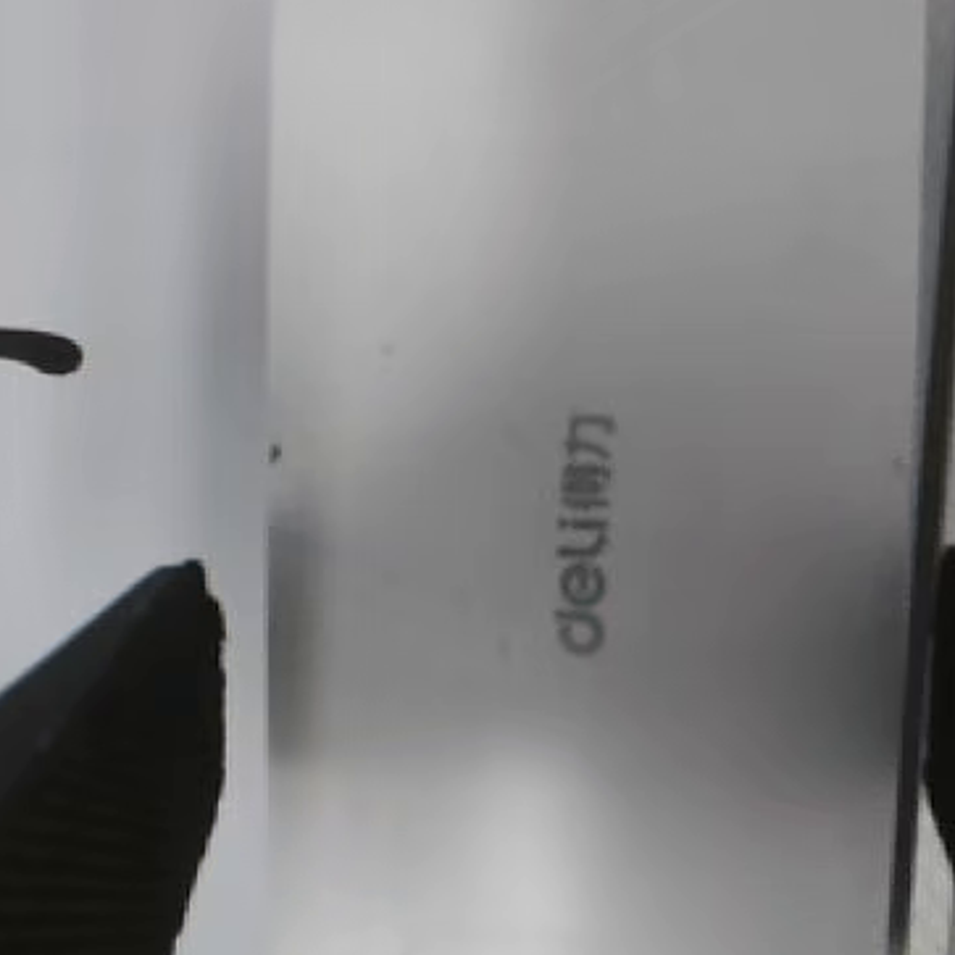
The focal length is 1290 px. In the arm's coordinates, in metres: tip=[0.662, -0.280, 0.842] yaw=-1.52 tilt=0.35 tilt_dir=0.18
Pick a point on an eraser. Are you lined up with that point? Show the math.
Eraser: pixel (590, 317)
Spot straight below the gripper: (571, 622)
Offset right in the image ≈ 0.002 m
Offset up in the image ≈ 0.030 m
Image right, in the arm's axes = (cos(yaw), sin(yaw)) = (cos(-1.52), sin(-1.52)) = (0.051, -0.999)
Image up, in the arm's axes = (-sin(yaw), cos(yaw)) = (0.999, 0.051)
Move = offset right × image right + offset up × image up = 0.002 × (0.051, -0.999) + 0.030 × (0.999, 0.051) = (0.030, 0.000) m
New position = tip + move = (0.662, -0.280) + (0.030, 0.000) = (0.692, -0.280) m
Length of the move = √(0.030² + 0.000²) = 0.030 m
Lined up (within 0.02 m)? 0.030 ≥ 0.02, so no
